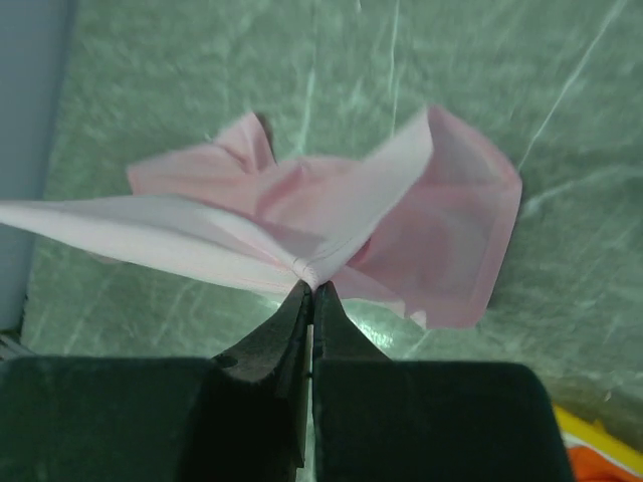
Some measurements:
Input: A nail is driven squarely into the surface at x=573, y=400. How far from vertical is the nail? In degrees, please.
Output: 0°
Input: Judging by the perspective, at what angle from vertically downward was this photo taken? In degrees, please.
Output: 24°
